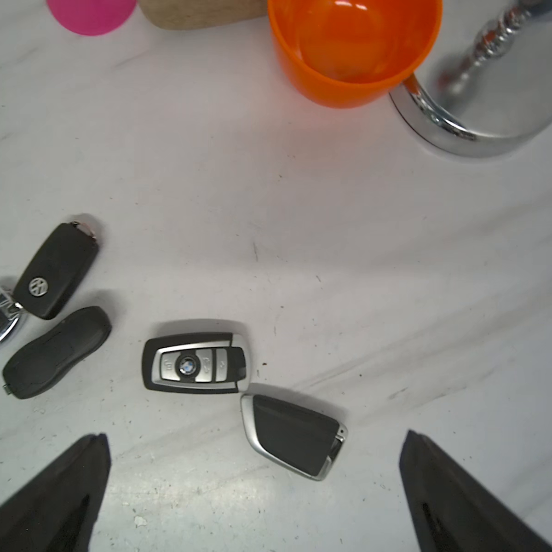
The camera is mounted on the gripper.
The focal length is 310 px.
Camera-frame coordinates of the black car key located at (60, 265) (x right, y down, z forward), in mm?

(-139, -7, 220)

